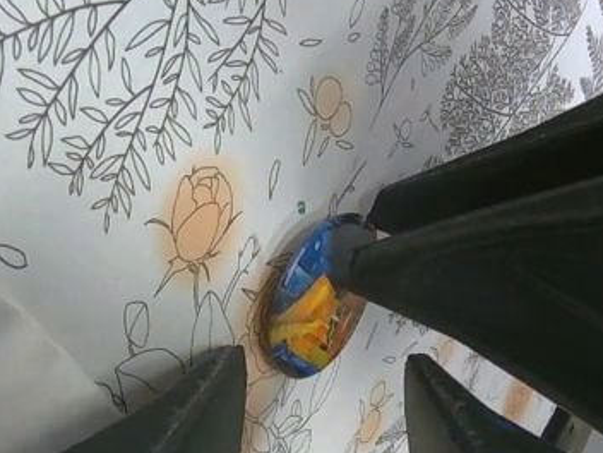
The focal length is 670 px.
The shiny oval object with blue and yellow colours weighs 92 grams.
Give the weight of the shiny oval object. The shiny oval object weighs 92 grams.
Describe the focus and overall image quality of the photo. The photo is somewhat soft and grainy, though the printed line drawings are still easy to make out.
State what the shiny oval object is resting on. A white surface with a floral print
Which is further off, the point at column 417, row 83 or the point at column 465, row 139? The point at column 465, row 139.
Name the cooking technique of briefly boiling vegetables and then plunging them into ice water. Blanching
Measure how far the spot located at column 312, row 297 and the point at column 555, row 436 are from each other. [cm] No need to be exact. 30 centimeters.
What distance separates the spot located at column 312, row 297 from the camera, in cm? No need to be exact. 16 centimeters.
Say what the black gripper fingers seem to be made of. They seem to be made of matte black plastic or rubber.
